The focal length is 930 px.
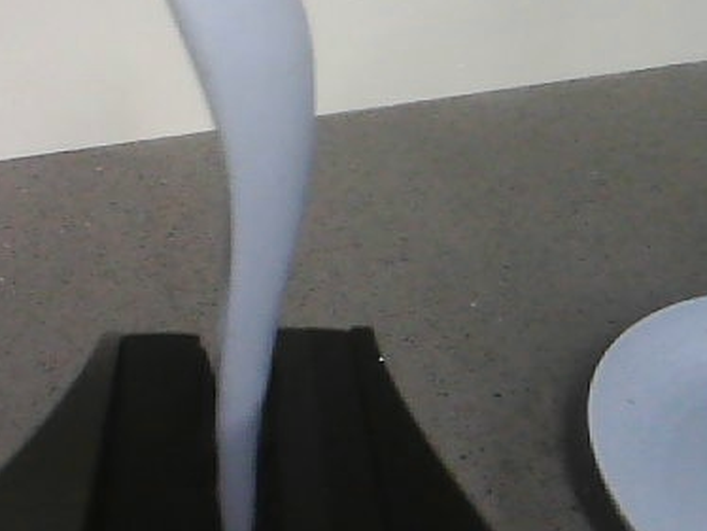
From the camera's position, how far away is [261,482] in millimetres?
96

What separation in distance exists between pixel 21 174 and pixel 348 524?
0.618 m

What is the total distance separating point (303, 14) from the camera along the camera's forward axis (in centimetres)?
9.3

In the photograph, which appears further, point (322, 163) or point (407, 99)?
point (407, 99)

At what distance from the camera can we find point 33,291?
0.535 meters

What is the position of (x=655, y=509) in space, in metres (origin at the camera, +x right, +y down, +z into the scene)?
(0.116, 0.094, 0.398)

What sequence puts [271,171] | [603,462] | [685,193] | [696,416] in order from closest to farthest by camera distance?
[271,171] < [603,462] < [696,416] < [685,193]

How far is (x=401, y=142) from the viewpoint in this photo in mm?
689

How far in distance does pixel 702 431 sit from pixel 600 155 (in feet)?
0.896

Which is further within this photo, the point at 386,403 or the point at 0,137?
the point at 0,137

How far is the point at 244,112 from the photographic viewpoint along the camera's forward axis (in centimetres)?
8.8

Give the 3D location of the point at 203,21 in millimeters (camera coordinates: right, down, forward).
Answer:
(-14, -23, 85)

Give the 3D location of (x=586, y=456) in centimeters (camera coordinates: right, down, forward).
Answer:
(10.1, 8.2, 44.1)

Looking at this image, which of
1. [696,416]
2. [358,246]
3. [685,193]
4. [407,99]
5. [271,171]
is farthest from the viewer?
[407,99]

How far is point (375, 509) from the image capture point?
87mm

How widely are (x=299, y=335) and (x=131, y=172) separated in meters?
0.567

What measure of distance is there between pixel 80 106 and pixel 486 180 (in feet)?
0.970

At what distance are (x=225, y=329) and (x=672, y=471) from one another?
364 mm

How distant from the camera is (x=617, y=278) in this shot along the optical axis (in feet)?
1.820

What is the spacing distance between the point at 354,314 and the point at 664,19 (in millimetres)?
419

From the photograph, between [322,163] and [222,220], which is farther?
[322,163]

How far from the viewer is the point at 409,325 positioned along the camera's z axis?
1.692 ft

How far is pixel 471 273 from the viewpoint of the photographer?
55.7 centimetres
